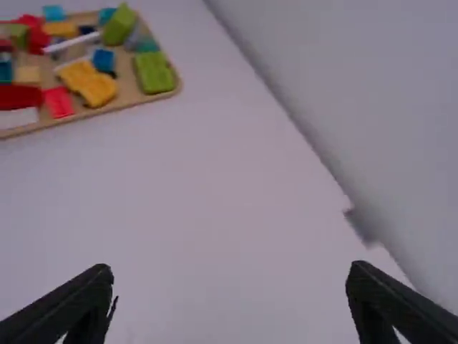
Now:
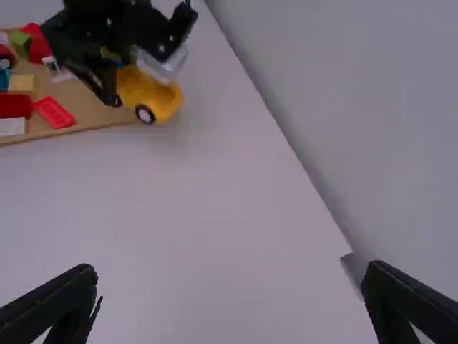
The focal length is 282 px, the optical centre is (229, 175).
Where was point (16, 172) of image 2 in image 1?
[36, 159]
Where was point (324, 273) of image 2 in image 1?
[331, 225]
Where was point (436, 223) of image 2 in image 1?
[427, 167]
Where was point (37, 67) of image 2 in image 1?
[37, 57]
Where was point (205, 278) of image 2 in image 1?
[226, 238]
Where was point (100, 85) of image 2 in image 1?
moved
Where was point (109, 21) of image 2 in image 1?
moved
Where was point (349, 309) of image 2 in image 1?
[356, 254]
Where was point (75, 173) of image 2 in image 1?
[92, 155]
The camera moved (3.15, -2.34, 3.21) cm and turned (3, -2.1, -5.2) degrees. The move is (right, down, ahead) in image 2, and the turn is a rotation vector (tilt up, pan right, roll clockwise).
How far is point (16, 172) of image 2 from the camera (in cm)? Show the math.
Same point in image 1: (36, 159)
Lens distortion: small
With the camera's turn undone = (36, 159) rotated by (-3, 2.1, 5.2) degrees = (53, 157)
Disparity in x = 53 - 16 = 37 px
Pixels from centre = 53 - 229 = -176 px
Depth = (focal length * move right - pixels from centre * move ahead) / disparity = (282 * 3.15 - (-176) * 3.21) / 37 = (888.3 - (-564.96)) / 37 = 1453.26 / 37 = 39.3 cm
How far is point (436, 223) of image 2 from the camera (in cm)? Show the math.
Same point in image 1: (427, 167)
Lens distortion: small
With the camera's turn undone = (427, 167) rotated by (-3, 2.1, 5.2) degrees = (442, 201)
Disparity in y = 201 - 223 = -22 px
Pixels from centre = 201 - 175 = 26 px
Depth = (focal length * move down - pixels from centre * move ahead) / disparity = (282 * (-2.34) - 26 * 3.21) / (-22) = (-659.88 - 83.46) / (-22) = -743.34 / (-22) = 33.8 cm
